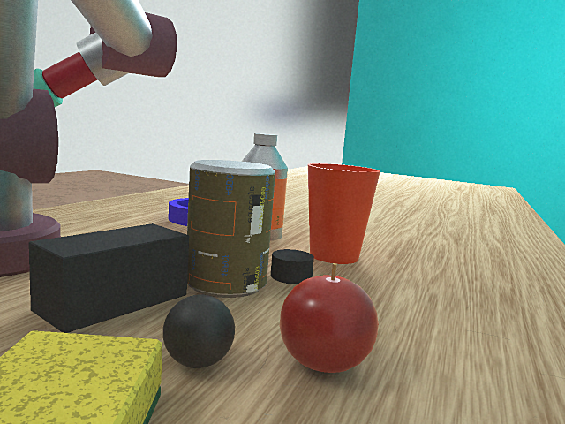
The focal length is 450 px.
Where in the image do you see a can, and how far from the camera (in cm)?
[229, 227], 36.1 cm

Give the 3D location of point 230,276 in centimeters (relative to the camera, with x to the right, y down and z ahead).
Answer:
(-4.3, 5.3, 37.0)

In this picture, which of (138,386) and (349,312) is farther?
(349,312)

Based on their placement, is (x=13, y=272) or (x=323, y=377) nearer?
(x=323, y=377)

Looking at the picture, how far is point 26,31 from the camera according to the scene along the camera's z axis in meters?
0.354

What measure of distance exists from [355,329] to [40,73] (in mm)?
603

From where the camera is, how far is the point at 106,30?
547mm

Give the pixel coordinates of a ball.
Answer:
[199,331]

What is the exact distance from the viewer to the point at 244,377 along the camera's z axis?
0.262 meters

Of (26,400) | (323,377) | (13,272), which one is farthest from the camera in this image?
(13,272)

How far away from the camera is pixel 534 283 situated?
1.601ft

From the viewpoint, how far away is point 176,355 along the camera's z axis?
0.253 meters

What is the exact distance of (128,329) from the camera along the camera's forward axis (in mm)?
308

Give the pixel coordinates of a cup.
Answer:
(339,210)

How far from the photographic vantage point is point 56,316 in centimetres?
29.7

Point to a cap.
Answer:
(291, 266)

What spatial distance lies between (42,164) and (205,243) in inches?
6.66

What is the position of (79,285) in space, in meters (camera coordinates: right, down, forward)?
(-0.135, 0.049, 0.296)

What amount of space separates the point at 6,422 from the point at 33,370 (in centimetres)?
3.5

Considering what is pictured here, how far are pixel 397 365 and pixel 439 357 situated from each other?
36mm

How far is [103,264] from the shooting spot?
308 millimetres
